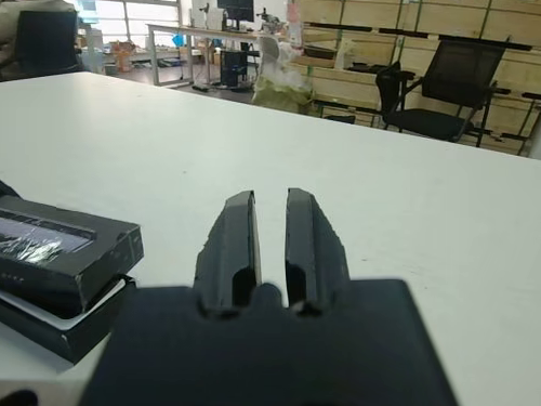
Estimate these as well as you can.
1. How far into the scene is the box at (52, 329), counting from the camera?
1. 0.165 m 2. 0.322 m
1
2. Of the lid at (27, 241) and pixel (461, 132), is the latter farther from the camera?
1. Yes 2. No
1
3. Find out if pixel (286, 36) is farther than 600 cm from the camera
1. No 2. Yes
1
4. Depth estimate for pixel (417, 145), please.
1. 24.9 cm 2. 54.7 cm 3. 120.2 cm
2
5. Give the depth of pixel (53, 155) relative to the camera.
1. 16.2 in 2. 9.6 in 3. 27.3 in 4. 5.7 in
1
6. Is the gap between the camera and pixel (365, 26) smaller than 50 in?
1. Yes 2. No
2
